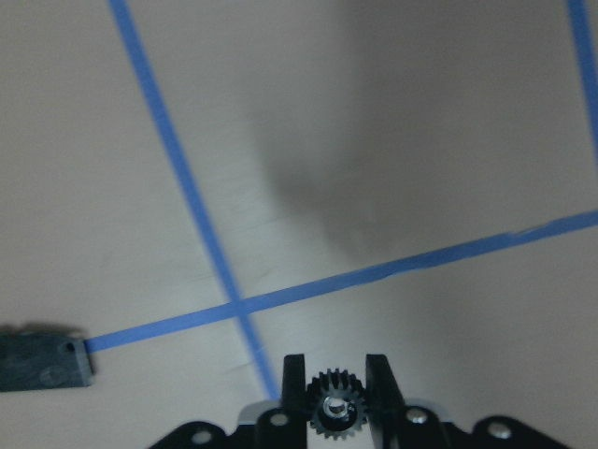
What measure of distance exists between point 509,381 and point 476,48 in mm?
208

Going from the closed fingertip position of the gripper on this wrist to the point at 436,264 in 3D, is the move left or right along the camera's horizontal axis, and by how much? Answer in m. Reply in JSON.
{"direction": "right", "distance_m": 0.071}

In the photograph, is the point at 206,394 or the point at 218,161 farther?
the point at 206,394

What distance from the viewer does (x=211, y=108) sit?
0.824 ft

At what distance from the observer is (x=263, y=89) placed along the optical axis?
24.8 cm

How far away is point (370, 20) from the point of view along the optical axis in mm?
239

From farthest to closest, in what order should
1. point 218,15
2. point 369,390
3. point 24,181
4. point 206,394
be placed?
point 206,394, point 24,181, point 218,15, point 369,390

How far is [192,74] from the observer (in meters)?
0.248

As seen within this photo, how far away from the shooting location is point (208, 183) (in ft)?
0.856

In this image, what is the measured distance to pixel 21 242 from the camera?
0.893 feet

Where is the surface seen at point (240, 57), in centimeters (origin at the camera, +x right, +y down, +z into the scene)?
(-3.4, -9.5, 24.5)

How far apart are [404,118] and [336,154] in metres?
0.044

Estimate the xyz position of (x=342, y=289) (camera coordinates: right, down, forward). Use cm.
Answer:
(2.6, 4.0, 27.3)

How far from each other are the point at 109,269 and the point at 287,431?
20.5cm

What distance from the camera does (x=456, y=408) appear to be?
0.288 m

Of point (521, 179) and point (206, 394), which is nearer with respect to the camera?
point (521, 179)

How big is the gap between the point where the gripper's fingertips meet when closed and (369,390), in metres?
0.018

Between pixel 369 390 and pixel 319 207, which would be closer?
pixel 369 390

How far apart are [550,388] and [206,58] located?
11.77 inches

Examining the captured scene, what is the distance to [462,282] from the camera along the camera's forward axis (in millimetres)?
269

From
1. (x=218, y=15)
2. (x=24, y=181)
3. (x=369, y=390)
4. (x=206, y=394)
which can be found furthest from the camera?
(x=206, y=394)

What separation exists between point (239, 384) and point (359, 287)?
0.341 feet

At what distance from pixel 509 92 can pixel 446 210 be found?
75 mm

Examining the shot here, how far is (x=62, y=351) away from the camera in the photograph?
0.280m

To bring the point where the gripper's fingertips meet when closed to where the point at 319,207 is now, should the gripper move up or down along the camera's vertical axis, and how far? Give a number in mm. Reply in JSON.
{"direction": "up", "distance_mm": 69}

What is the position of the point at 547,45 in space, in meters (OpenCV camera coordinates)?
(0.136, -0.100, 0.239)

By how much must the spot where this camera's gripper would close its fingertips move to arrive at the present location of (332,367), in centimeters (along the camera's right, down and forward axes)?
(0.8, 3.5, 12.4)
